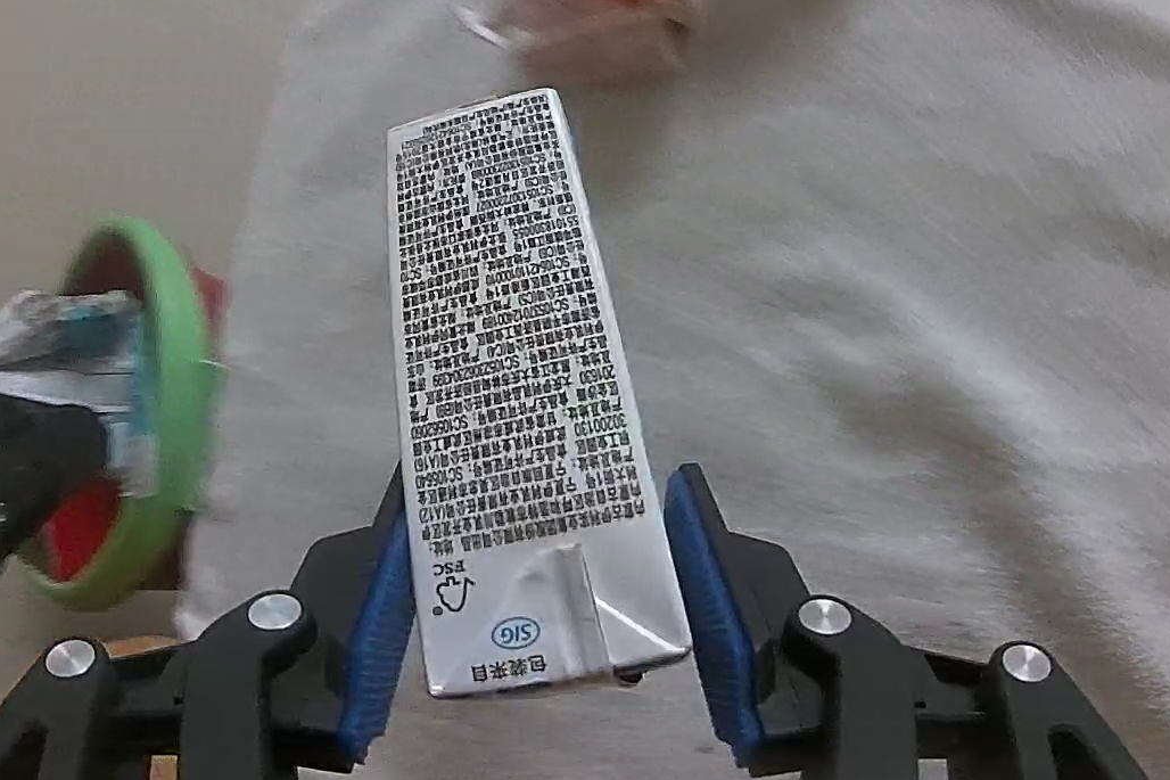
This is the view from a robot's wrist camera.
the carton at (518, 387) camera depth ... 10.6 centimeters
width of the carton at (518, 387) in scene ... 3.6 centimeters
